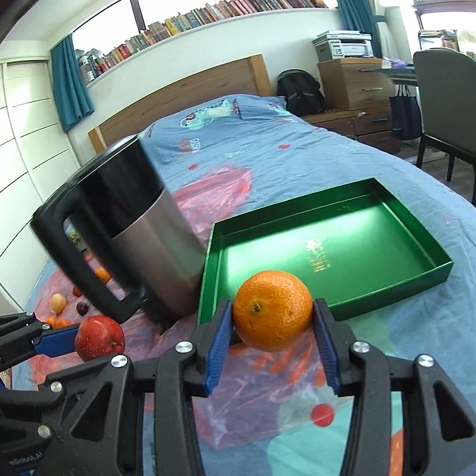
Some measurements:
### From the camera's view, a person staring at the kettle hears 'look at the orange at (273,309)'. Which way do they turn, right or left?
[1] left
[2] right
2

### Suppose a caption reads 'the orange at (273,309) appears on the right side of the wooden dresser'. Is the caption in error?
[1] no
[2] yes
2

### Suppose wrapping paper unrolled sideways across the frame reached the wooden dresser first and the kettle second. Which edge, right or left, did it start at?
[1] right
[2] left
1

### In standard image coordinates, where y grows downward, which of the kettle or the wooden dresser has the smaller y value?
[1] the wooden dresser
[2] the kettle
1

